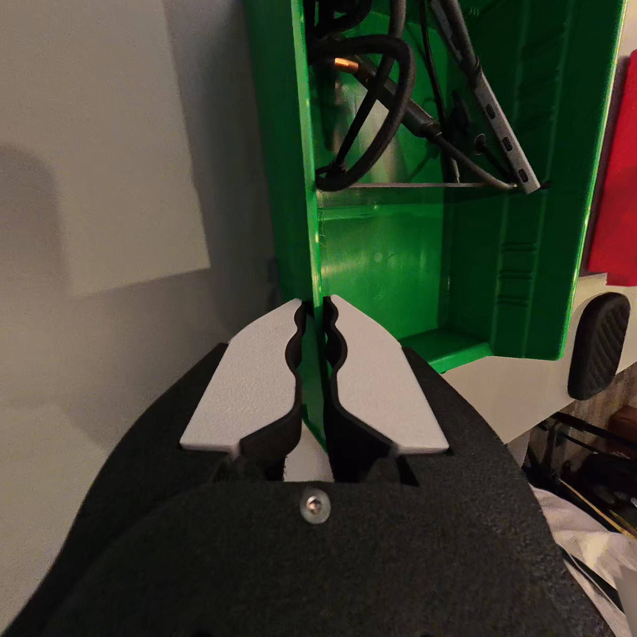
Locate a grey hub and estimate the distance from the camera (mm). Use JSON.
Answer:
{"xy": [499, 117], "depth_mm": 176}

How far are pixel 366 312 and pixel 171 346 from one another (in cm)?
15.7

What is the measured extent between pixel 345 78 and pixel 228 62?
78 mm

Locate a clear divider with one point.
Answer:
(413,186)

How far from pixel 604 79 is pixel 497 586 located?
0.268 metres

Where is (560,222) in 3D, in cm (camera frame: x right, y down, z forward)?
(17.5, -7.0, 19.3)

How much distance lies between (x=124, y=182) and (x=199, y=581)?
19.5 cm

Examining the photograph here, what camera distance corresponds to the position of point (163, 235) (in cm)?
17.3

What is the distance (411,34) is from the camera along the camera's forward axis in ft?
0.668

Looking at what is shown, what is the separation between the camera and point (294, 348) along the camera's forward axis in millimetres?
98

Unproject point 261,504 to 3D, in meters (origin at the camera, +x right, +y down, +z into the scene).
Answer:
(-0.010, 0.034, 0.049)

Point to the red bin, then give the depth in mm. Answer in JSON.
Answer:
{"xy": [616, 173], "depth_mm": 347}

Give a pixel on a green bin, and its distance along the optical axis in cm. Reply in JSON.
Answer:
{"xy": [413, 261], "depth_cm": 24.8}

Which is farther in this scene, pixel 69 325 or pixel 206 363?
pixel 69 325

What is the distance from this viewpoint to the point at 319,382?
0.468 feet

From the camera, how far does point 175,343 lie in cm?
19.0

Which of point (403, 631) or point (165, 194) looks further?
point (165, 194)

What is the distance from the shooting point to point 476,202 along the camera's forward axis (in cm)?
23.7

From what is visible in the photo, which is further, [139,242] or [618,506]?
[618,506]

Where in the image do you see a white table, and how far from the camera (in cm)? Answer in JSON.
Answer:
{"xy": [86, 173], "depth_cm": 15.1}

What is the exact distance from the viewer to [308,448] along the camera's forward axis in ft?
0.853

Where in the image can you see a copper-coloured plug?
[346,64]

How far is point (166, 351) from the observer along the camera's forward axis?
189 mm
